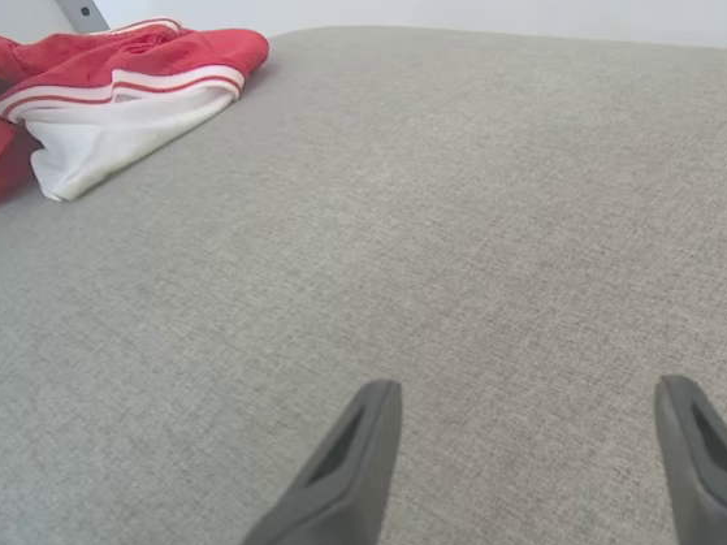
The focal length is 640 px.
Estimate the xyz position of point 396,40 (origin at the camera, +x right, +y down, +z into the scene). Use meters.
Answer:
(0.024, -0.146, 0.445)

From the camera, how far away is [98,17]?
1.150 meters

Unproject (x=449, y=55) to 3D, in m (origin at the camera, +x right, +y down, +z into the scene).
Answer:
(0.051, -0.125, 0.392)

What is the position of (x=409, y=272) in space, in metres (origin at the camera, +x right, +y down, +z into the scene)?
(0.016, 0.000, 0.227)

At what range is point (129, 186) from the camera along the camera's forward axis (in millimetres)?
381

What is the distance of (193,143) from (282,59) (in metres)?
0.120

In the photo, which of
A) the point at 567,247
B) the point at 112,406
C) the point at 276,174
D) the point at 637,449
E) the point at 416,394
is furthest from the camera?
the point at 276,174

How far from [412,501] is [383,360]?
0.172 feet

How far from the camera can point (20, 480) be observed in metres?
0.234

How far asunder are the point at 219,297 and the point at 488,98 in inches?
6.27

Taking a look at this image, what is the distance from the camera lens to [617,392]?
0.502 feet

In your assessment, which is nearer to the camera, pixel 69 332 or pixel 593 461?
pixel 593 461

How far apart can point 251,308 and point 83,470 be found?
0.239ft

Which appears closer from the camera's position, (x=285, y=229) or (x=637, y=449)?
(x=637, y=449)

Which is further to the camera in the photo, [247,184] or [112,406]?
[247,184]

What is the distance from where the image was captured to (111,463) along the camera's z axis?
0.716 ft

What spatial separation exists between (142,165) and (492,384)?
28.1 cm

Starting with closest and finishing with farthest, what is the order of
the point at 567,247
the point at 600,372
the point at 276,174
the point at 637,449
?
the point at 637,449 < the point at 600,372 < the point at 567,247 < the point at 276,174

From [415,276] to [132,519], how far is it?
0.112 metres

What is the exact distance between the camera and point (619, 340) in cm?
16.5

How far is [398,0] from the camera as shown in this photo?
71.7 cm

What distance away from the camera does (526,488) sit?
0.144 meters

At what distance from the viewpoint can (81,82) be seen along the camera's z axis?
1.422ft
